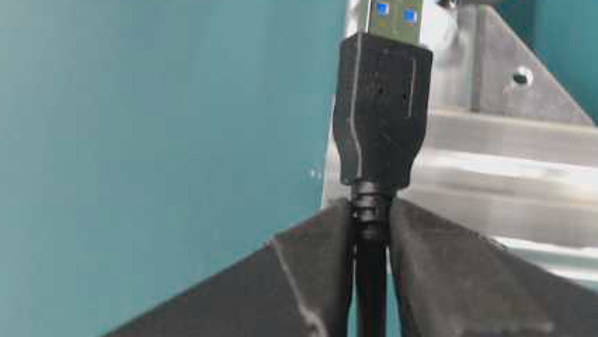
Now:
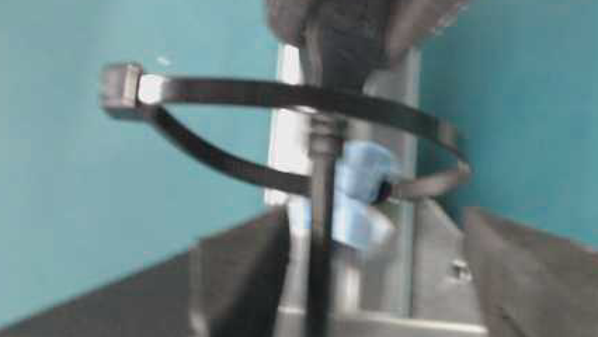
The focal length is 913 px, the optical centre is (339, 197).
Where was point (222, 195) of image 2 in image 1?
[310, 16]
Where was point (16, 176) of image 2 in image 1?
out of view
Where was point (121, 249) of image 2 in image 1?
[217, 60]
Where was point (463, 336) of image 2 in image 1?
[533, 125]
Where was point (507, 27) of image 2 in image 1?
out of view
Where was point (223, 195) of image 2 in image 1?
[311, 16]
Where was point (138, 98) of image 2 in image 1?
out of view
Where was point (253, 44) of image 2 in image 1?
out of view
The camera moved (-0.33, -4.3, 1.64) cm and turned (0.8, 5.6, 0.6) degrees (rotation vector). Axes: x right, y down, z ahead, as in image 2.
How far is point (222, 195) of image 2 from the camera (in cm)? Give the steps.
In image 1: (310, 16)
Lens distortion: small
Without the rotation = (310, 16) rotated by (-0.8, -5.6, -0.6) degrees = (218, 29)
Disparity in y = 29 − 195 = -166 px
Pixels from centre = 29 − 197 = -168 px
Depth = (focal length × move down − pixels from centre × move ahead) ÷ disparity = (913 × (-4.3) − (-168) × 1.64) ÷ (-166) = (-3925.9 − (-275.52)) ÷ (-166) = -3650.38 ÷ (-166) = 22.0 cm
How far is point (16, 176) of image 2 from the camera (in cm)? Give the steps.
In image 1: out of view, so can't triangulate
Estimated depth ≈ 21.5 cm
